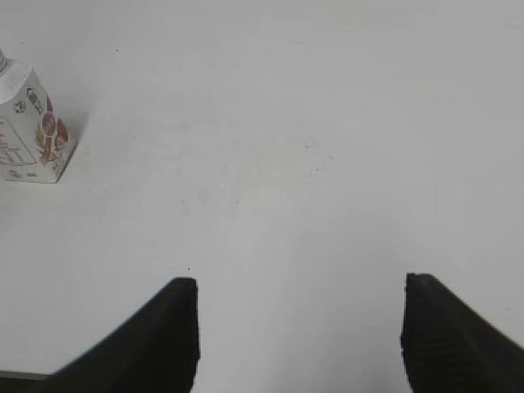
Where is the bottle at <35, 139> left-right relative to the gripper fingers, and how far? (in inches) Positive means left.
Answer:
8.9
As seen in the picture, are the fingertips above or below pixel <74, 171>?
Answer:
below
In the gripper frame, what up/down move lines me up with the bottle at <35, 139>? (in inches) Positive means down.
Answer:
1.5
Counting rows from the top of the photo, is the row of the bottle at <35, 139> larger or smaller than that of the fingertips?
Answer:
smaller
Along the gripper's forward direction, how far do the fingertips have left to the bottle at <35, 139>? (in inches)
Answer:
12.1
